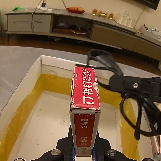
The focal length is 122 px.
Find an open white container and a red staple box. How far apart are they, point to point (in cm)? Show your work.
Open white container: at (36, 77), depth ≈ 24.7 cm
Red staple box: at (85, 108), depth ≈ 5.8 cm
Offset in the image plane ≈ 11.0 cm
Depth offset = 24.7 - 5.8 = 18.9 cm
Distance = √(offset in the image plane² + depth offset²) = √(11.0² + 18.9²) = 21.9 cm
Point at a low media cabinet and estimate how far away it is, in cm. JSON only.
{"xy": [83, 25], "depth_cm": 146.8}
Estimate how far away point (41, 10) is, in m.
1.108
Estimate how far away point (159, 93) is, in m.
0.078
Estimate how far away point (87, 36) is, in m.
1.354
